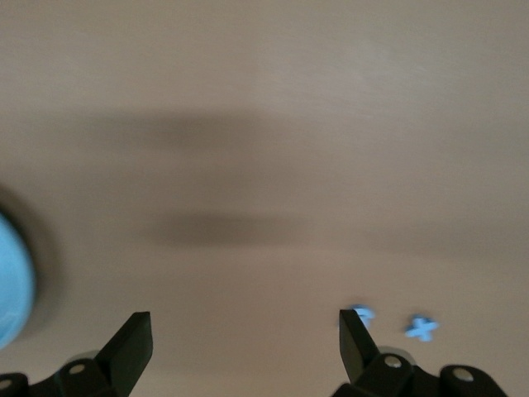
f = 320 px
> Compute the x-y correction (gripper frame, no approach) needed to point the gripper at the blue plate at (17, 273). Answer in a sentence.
The gripper should go 0.23m to the left and 0.03m down.
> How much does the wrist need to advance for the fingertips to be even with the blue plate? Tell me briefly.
0.15m more.
